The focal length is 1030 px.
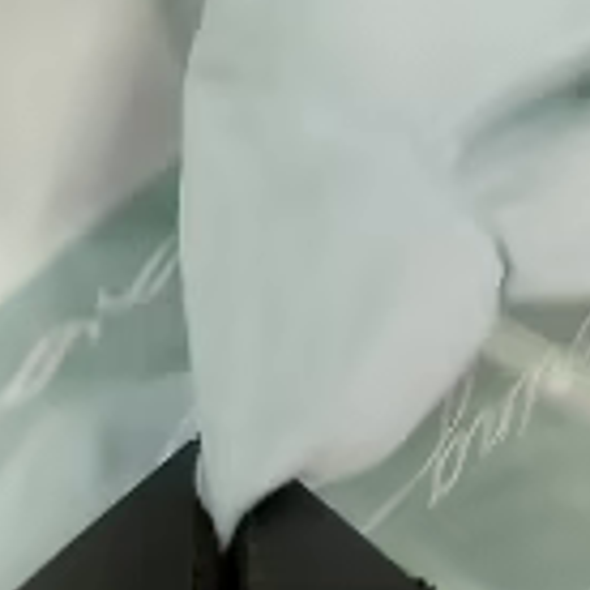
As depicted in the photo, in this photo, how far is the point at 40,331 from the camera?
0.713 ft

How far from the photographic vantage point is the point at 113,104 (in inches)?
7.98

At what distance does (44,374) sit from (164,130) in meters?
0.059

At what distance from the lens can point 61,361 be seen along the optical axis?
22.3 centimetres

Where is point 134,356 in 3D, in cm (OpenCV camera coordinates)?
(-3.7, 1.4, 23.4)

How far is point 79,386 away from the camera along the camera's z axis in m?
0.229

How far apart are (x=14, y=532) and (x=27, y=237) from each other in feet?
0.239

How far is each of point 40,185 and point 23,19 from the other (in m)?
0.034

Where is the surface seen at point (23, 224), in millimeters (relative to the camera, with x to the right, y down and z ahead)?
(-54, -14, 204)

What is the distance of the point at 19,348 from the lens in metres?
0.216

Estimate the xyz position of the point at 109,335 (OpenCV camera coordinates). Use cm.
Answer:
(-4.1, 0.9, 22.7)

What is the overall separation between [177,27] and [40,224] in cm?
4.8

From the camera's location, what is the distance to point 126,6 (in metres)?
0.194

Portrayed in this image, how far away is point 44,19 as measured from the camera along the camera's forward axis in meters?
0.186

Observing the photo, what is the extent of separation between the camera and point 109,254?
218mm

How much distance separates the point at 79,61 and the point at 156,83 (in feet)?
0.058

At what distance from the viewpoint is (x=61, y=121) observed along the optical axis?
7.79 inches
